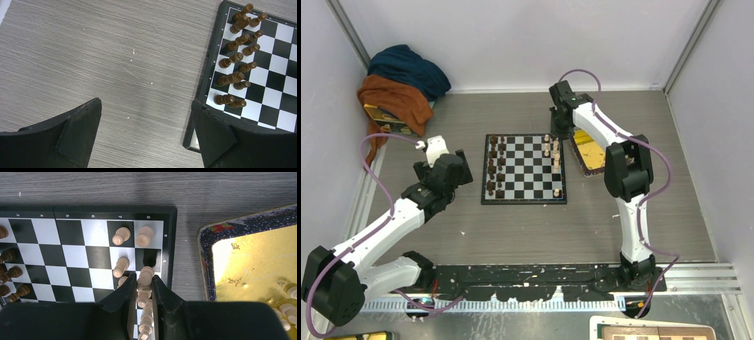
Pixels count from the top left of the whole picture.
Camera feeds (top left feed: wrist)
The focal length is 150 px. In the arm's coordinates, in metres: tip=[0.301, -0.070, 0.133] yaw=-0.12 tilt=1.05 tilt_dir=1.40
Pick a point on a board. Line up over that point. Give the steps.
Board: pixel (276, 101)
Spot straight below the gripper: (141, 106)
Gap right in the image ≈ 0.234 m
Gap up in the image ≈ 0.008 m
Image right, in the arm's axes = (cos(yaw), sin(yaw)) = (cos(-0.12), sin(-0.12)) = (0.993, -0.120)
Image up, in the arm's axes = (-sin(yaw), cos(yaw)) = (0.120, 0.993)
Move = gap right · image right + gap up · image up = 0.234 · (0.993, -0.120) + 0.008 · (0.120, 0.993) = (0.233, -0.020) m
Goal = tip + move = (0.301, -0.070) + (0.233, -0.020) = (0.534, -0.090) m
Length of the move = √(0.233² + (-0.020)²) = 0.234 m
Lined up before moving (within 0.02 m)? 0.234 ≥ 0.02, so no
